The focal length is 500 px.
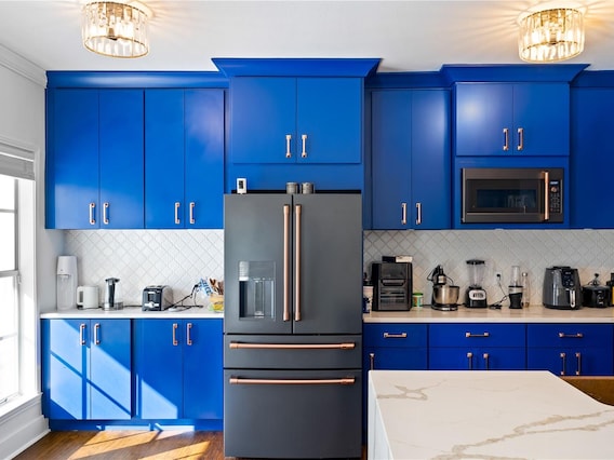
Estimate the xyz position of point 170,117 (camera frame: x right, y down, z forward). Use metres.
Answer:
(-0.98, -0.81, 3.59)

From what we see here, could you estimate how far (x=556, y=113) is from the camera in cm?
338

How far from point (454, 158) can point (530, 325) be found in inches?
48.3

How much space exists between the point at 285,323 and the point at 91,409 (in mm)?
1584

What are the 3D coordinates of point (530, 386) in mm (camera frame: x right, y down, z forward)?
(800, 559, 1764)

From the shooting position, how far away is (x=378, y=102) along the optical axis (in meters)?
3.52

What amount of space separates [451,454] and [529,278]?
290 centimetres

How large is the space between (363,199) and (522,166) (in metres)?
1.12

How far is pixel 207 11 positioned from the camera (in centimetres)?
250

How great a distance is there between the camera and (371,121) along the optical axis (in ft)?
11.6

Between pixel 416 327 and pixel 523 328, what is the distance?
2.29 ft

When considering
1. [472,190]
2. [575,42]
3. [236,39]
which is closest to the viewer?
[575,42]

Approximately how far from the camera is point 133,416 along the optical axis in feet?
11.4

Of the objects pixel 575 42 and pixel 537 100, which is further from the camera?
pixel 537 100

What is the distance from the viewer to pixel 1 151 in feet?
10.1

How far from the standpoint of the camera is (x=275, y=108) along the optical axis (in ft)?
10.9

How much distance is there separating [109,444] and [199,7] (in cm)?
279

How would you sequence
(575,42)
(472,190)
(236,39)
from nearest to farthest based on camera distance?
(575,42), (236,39), (472,190)

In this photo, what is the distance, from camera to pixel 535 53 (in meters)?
2.52

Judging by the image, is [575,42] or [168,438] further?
[168,438]

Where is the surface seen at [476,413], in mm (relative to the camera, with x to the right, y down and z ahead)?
(513, 555, 1497)

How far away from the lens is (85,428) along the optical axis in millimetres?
3560
